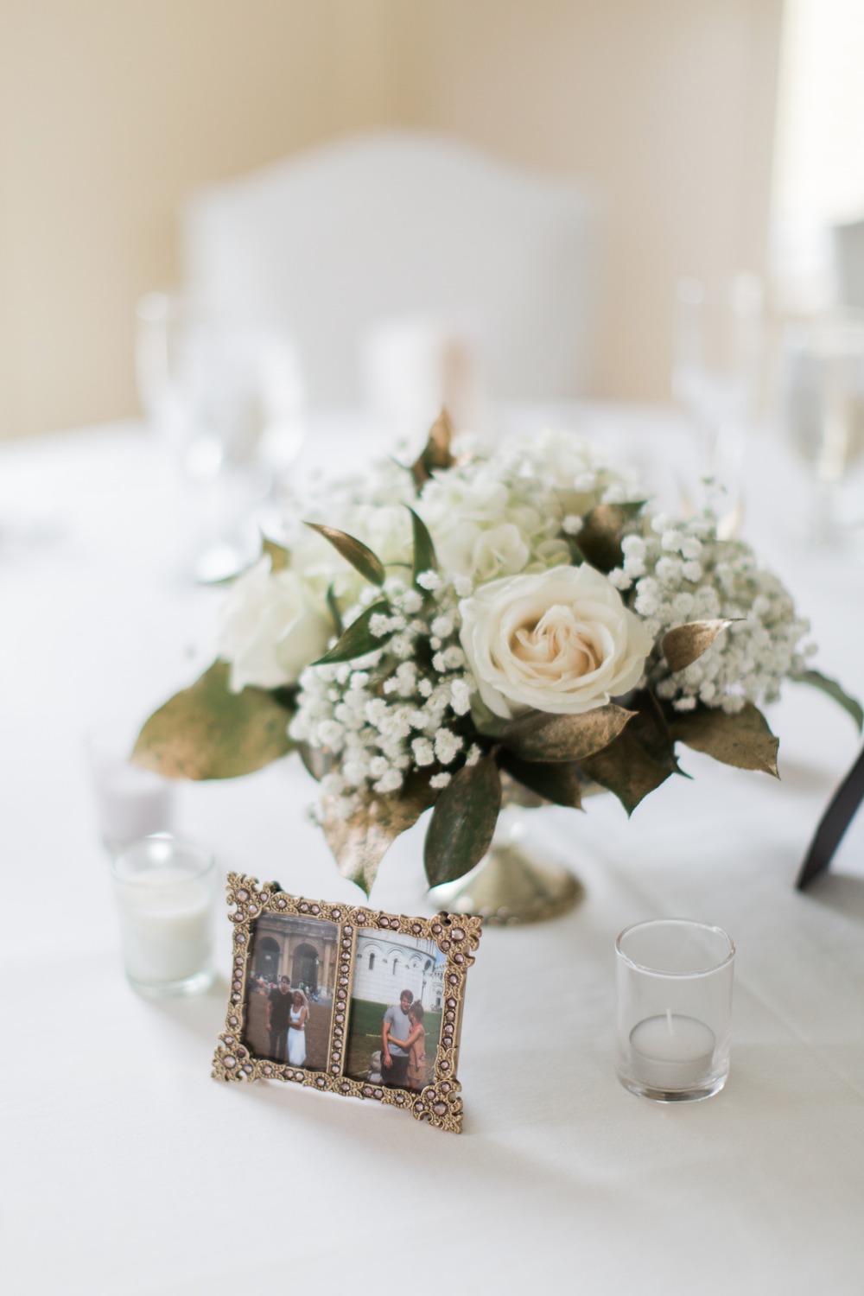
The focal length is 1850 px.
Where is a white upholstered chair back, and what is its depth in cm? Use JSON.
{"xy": [406, 259], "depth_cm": 195.9}
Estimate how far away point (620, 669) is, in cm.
70.1
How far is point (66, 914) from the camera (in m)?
0.817
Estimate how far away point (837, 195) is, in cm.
266.7
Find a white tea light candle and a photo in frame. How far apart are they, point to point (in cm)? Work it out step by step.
White tea light candle: pixel (674, 1008), depth ~ 69.3 cm
Photo in frame: pixel (347, 1000), depth ~ 69.0 cm
Gap across the image ~ 12.2 cm
Depth gap = 69.3 - 69.0 = 0.3 cm
Total distance = sqrt(gap across the image**2 + depth gap**2) = sqrt(12.2**2 + 0.3**2) = 12.2 cm
